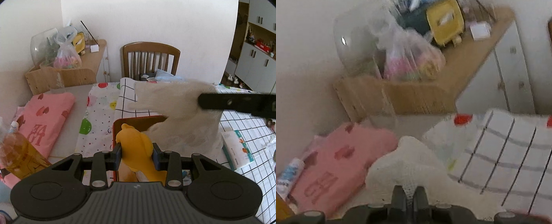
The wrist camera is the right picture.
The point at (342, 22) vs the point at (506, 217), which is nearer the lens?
point at (506, 217)
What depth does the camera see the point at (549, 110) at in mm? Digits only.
1152
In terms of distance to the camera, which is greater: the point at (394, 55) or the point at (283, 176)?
point at (394, 55)
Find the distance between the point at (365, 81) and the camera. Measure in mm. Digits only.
684
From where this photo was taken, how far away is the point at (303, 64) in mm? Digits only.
734
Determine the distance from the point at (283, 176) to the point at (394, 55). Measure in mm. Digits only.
384
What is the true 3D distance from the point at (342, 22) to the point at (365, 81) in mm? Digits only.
177
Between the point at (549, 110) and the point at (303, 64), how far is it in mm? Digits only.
972
